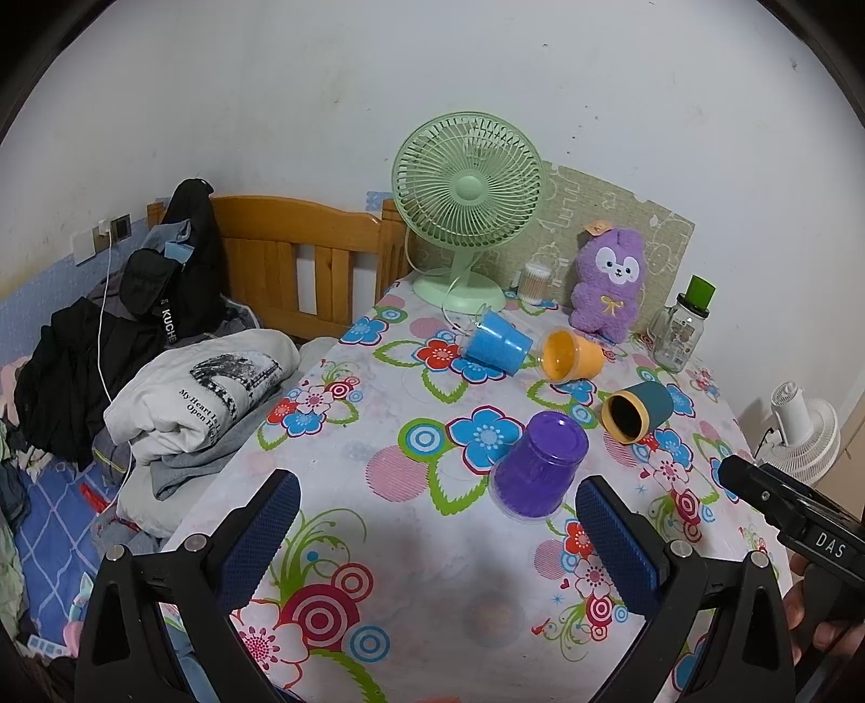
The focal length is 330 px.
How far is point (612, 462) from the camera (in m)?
0.329
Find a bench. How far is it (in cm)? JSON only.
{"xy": [335, 476], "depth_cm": 27.4}
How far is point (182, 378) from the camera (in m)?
0.400
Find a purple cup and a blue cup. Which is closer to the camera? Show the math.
Purple cup: pixel (538, 465), depth ≈ 23.6 cm
Blue cup: pixel (498, 341), depth ≈ 40.6 cm
Depths: 23.6 < 40.6
Closer: purple cup
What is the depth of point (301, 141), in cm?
57.1
